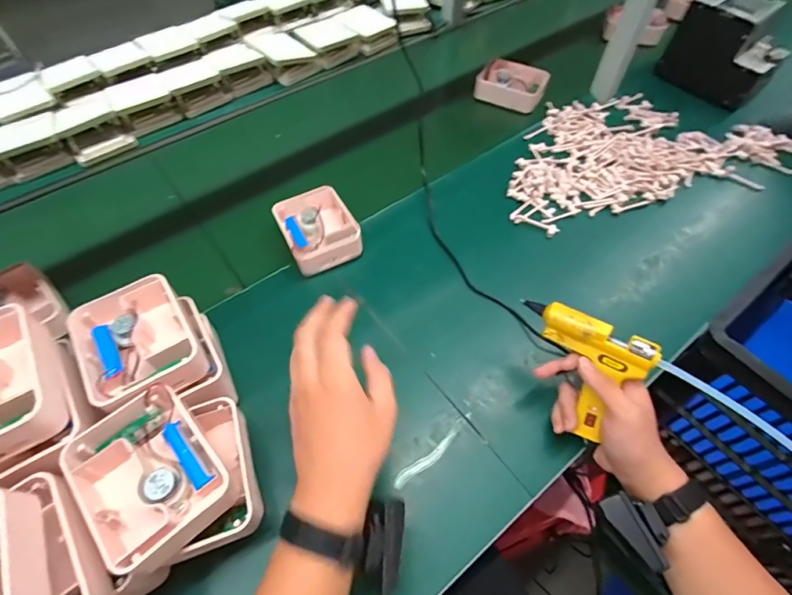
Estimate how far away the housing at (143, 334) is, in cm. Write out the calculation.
Endpoints: (81, 379), (195, 330)
Real size ~ 12.8 cm
Size in the image = sqrt((195 - 81)**2 + (379 - 330)**2) = 124 px
Focal length ~ 420 px
Distance from the camera = focal length * real size / size in the image = 420 * 12.8 / 124 = 43.4 cm
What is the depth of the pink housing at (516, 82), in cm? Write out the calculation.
Endpoints: (477, 75), (543, 95)
Real size ~ 14.4 cm
Size in the image = sqrt((543 - 477)**2 + (95 - 75)**2) = 69 px
Distance from the camera = focal length * real size / size in the image = 420 * 14.4 / 69 = 87.7 cm
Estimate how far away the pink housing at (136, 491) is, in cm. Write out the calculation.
Endpoints: (85, 431), (171, 563)
Real size ~ 13.9 cm
Size in the image = sqrt((171 - 85)**2 + (563 - 431)**2) = 158 px
Distance from the camera = focal length * real size / size in the image = 420 * 13.9 / 158 = 36.9 cm
